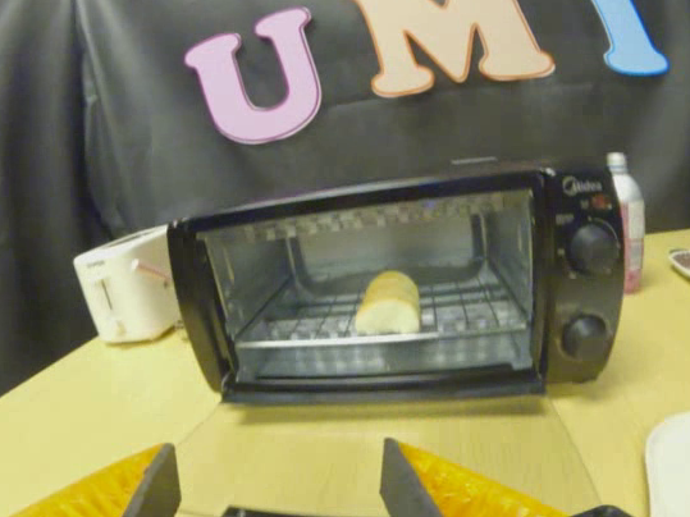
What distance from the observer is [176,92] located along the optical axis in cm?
79.7

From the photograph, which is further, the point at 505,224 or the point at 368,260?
the point at 368,260

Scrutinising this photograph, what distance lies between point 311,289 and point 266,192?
378 mm

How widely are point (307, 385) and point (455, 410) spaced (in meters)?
0.12

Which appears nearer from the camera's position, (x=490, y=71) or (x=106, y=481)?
(x=106, y=481)

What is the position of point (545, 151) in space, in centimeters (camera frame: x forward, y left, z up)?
(67.4, -36.7, 22.3)

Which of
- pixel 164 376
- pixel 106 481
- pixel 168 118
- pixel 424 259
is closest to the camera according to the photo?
pixel 106 481

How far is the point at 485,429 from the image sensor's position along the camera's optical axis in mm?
281

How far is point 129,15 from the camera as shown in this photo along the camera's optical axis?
29.85 inches

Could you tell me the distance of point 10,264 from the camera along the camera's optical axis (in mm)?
640

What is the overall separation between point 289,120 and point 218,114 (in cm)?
16.1

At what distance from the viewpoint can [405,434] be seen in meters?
0.29

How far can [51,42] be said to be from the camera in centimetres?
72.1

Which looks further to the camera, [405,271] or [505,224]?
[405,271]

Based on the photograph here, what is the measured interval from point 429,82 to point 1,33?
965mm

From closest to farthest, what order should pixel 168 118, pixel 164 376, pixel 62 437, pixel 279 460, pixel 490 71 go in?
1. pixel 279 460
2. pixel 62 437
3. pixel 164 376
4. pixel 490 71
5. pixel 168 118

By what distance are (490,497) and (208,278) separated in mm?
278

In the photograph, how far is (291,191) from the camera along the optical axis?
0.81 m

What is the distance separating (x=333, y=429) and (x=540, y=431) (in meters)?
0.17

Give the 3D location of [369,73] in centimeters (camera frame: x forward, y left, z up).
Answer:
(69.8, -5.5, 38.7)

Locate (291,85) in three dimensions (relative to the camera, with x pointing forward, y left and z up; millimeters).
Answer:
(740, 92, 385)

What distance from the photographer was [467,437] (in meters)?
0.28

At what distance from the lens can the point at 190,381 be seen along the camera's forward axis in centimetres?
41.7
